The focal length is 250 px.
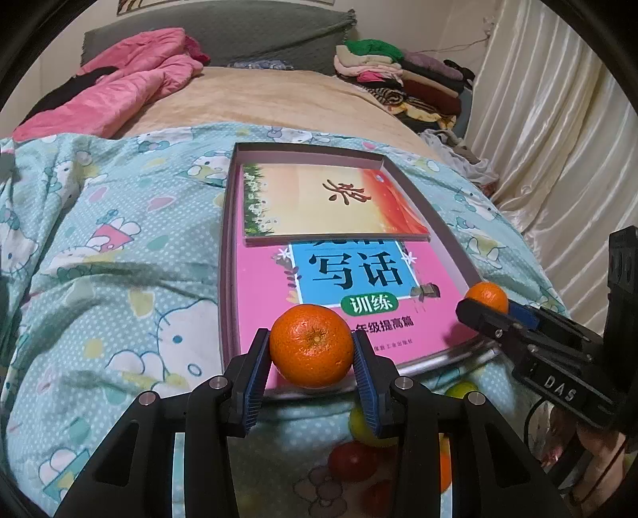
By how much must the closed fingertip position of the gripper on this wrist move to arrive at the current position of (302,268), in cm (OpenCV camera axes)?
(-1.0, -3.8, 7.5)

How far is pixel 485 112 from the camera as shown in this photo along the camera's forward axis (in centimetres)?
112.2

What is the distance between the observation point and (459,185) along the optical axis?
0.425 meters

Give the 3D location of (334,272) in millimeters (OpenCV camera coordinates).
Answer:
(18, 0, 210)

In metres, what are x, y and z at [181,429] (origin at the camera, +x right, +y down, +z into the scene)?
(-0.043, 0.051, 0.060)

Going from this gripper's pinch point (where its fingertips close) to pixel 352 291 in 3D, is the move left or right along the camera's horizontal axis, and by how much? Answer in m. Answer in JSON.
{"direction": "right", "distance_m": 0.032}

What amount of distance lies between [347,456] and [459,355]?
103 mm

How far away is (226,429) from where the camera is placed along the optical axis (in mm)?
60

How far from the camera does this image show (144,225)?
0.626 feet

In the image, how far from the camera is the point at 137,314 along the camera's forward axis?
154mm

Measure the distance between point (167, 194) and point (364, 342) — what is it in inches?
9.72

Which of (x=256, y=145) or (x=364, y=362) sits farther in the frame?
(x=256, y=145)

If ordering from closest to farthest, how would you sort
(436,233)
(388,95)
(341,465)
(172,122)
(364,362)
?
(364,362) → (341,465) → (436,233) → (172,122) → (388,95)

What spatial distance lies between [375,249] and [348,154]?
0.175m

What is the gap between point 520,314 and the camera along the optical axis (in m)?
0.139

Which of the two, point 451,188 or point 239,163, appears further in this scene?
point 451,188

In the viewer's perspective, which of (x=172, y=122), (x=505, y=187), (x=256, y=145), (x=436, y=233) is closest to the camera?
(x=436, y=233)

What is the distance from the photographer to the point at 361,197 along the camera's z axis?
276 mm

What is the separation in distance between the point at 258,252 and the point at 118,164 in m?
0.281

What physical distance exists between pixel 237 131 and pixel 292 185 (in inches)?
7.39

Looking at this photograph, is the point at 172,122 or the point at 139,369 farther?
the point at 172,122

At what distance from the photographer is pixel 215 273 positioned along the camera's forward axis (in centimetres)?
18.1

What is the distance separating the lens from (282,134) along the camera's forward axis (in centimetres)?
36.3

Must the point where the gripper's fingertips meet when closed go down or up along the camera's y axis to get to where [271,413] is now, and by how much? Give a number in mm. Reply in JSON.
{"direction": "down", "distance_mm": 45}

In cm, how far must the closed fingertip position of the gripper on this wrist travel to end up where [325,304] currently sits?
5.9

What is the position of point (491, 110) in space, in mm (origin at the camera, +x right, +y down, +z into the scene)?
(1217, -1117, 1071)

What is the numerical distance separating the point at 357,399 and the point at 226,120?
0.506m
